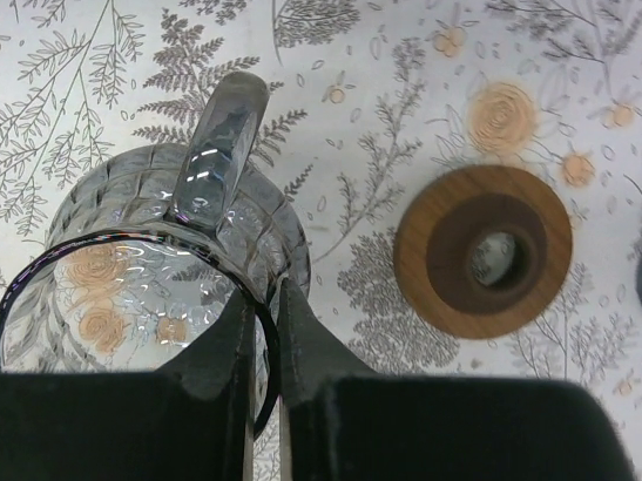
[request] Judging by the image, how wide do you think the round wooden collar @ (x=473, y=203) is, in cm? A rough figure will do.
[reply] 10 centimetres
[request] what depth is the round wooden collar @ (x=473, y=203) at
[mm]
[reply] 246 millimetres
